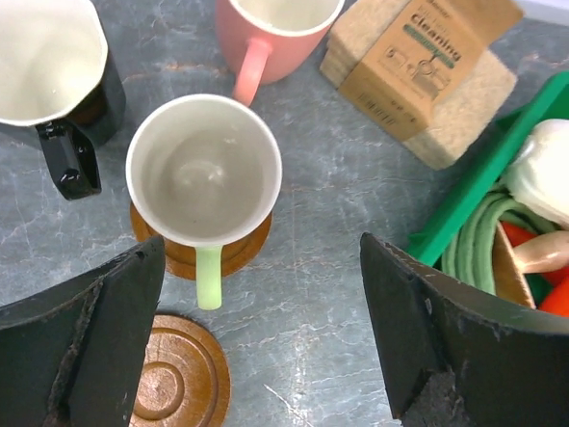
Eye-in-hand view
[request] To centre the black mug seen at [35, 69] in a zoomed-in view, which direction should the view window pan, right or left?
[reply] left
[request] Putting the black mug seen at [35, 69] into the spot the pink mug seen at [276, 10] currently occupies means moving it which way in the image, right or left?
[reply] right
